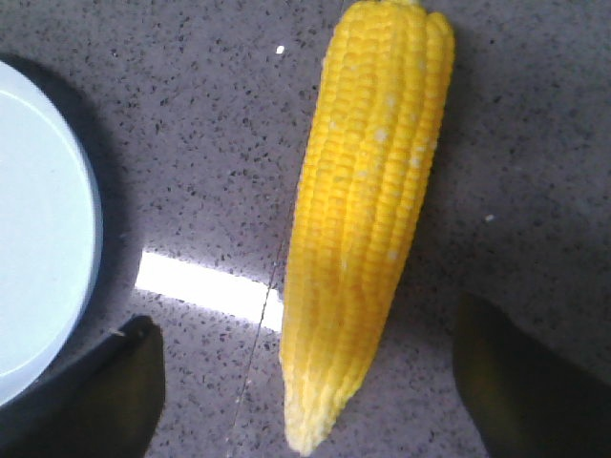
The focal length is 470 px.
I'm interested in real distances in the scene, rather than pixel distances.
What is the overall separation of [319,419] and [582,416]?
138 millimetres

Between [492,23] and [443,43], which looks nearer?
[443,43]

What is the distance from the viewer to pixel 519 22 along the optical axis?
0.695 ft

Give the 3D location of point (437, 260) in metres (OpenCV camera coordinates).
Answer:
(0.061, 0.019, 0.214)

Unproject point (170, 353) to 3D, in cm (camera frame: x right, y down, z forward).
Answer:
(-6.5, 6.7, 23.2)

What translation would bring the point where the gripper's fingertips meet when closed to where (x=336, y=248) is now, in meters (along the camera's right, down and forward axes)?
(0.010, -0.020, 0.061)

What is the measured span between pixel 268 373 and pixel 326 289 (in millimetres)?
70

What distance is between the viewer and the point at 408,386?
0.705 feet

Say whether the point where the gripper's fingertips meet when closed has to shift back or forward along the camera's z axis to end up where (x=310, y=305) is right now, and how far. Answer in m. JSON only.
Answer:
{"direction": "forward", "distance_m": 0.065}

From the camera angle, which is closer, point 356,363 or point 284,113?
point 356,363

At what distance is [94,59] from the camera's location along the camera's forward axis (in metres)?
0.24

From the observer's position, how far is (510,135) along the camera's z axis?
0.691 ft

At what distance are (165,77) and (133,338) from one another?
16.9 cm

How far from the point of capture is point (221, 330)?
228 mm

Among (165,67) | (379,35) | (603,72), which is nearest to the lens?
(379,35)

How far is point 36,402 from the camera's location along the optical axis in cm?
7.7

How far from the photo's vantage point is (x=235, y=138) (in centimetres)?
22.9

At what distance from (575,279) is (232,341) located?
0.515 feet

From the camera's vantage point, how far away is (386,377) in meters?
0.22

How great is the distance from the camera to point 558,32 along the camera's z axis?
0.21 meters

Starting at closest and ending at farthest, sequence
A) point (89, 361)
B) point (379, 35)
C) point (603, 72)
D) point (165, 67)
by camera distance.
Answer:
point (89, 361) < point (379, 35) < point (603, 72) < point (165, 67)

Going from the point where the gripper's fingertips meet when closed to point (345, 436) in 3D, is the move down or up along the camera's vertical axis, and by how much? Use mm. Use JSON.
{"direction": "down", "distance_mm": 69}

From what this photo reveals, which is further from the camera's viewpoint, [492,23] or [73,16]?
[73,16]

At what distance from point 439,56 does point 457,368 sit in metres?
0.12

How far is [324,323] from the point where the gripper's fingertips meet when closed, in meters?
0.07

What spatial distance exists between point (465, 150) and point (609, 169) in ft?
0.20

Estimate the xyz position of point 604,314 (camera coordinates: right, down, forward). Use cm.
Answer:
(12.9, 4.1, 20.3)
